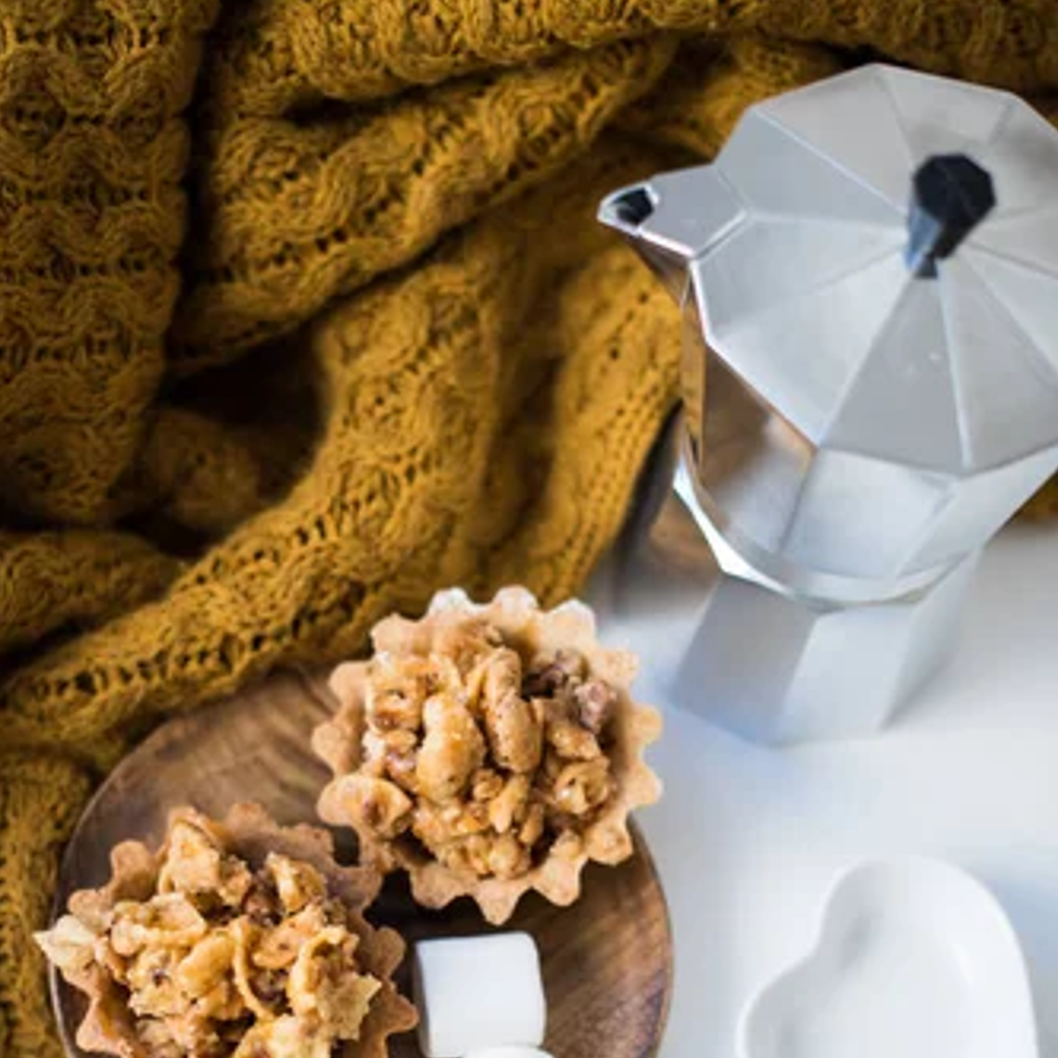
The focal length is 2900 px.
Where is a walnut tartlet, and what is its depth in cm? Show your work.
Position in the image: (233, 973)
Edges: (74, 894), (386, 1053)
Size in the image = sqrt((386 - 74)^2 + (1053 - 894)^2) = 350 px
True size: about 8.0 cm
Depth = focal length * true size / size in the image = 2900 * 8.0 / 350 = 66.3 cm
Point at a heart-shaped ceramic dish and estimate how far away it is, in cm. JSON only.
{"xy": [897, 1011], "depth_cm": 71.4}
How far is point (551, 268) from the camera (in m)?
0.753
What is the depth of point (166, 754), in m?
0.722
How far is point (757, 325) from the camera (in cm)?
63.6
